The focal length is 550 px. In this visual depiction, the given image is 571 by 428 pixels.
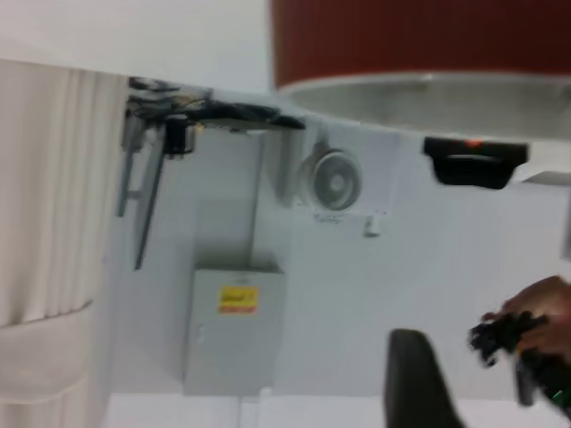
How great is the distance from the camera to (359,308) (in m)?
3.339

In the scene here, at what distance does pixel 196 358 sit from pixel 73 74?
2.736 m

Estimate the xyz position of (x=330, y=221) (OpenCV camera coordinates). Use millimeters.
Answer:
(266, 45, 3226)

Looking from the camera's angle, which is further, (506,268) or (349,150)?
(506,268)

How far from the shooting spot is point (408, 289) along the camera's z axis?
11.053 feet

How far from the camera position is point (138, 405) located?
10.508 ft

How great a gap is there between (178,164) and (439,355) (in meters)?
1.998

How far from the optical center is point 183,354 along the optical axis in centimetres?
321.2

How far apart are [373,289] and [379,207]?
602 mm

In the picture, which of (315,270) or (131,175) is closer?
(131,175)

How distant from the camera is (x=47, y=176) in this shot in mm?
668

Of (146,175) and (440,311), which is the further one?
(440,311)

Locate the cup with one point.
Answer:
(421, 38)

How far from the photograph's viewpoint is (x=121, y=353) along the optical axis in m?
3.150

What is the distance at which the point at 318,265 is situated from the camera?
325.7cm

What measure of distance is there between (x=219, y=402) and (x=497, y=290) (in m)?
1.849

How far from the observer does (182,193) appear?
3.072 m

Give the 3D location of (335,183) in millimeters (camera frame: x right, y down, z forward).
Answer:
(237, -142, 2572)
